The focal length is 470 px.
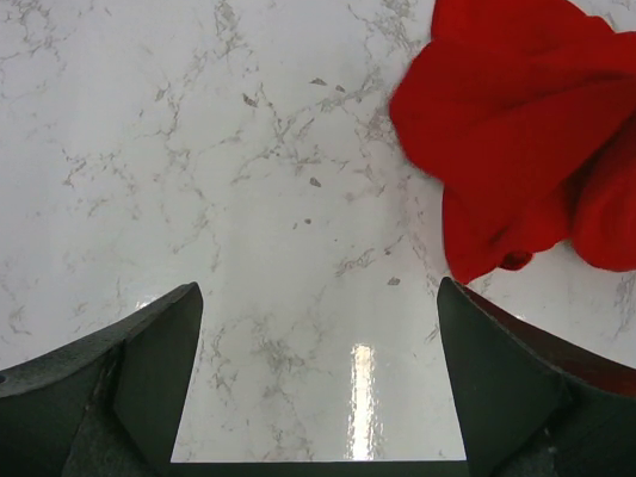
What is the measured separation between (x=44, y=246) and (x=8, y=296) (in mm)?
41

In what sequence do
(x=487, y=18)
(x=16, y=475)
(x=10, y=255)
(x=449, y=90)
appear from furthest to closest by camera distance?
(x=487, y=18) > (x=449, y=90) > (x=10, y=255) > (x=16, y=475)

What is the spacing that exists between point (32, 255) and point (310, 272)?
0.667 ft

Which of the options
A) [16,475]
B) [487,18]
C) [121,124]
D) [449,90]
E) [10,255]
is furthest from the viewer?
[487,18]

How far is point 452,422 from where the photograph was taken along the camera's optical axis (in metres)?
0.374

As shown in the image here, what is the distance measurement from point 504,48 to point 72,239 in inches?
16.46

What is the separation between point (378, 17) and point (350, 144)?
0.434 ft

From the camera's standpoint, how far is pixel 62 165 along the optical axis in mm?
350

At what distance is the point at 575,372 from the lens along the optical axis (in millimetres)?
78

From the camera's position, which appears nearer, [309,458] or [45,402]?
[45,402]

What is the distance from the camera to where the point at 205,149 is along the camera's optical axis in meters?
0.374

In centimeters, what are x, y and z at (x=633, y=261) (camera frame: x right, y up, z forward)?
(26.4, -2.0, 38.5)

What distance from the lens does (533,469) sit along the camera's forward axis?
82 millimetres

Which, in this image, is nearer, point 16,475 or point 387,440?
point 16,475

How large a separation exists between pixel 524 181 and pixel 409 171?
0.098 m

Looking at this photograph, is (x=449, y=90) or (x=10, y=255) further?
(x=449, y=90)

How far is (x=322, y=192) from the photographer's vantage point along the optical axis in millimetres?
388

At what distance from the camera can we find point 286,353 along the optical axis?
358 millimetres

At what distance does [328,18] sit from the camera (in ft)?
1.377

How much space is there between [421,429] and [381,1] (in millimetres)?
381

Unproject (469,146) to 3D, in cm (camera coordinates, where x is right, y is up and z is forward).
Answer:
(12.1, 7.4, 37.2)

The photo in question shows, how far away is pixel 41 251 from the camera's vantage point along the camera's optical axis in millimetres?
336

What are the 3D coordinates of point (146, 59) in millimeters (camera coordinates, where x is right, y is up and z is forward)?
(-140, 146, 378)
